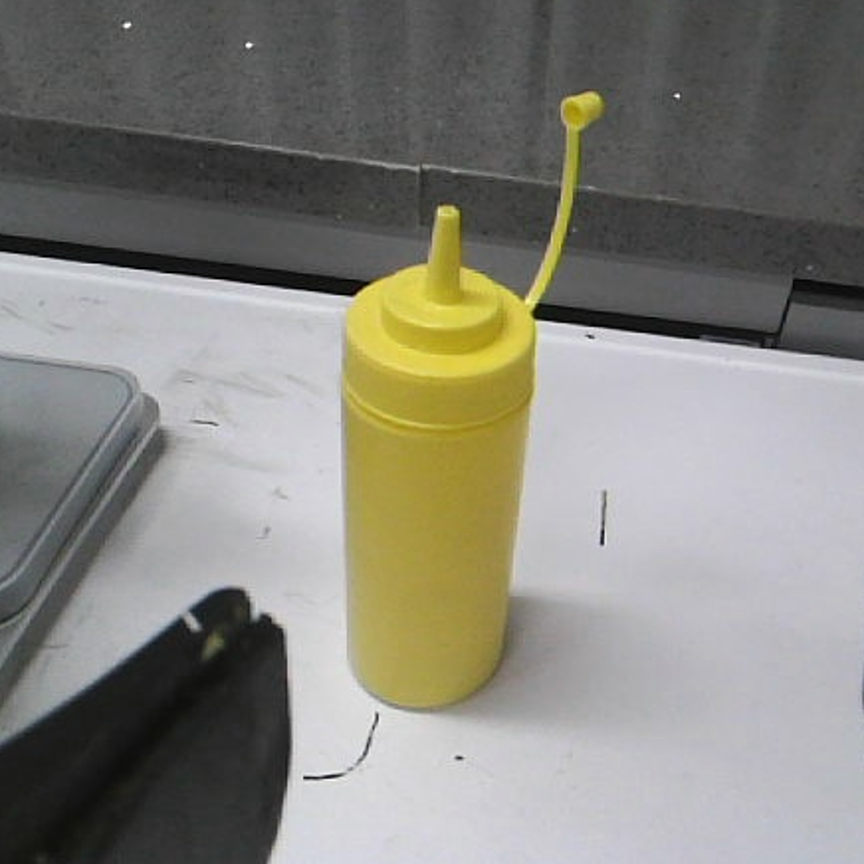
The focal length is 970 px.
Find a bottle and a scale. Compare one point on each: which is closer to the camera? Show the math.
Bottle: at (440, 337), depth: about 28.8 cm
Scale: at (38, 444), depth: about 42.5 cm
Depths: 28.8 < 42.5
Closer: bottle
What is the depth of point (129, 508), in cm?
44.9
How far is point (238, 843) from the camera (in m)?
0.10
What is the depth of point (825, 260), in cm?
55.8
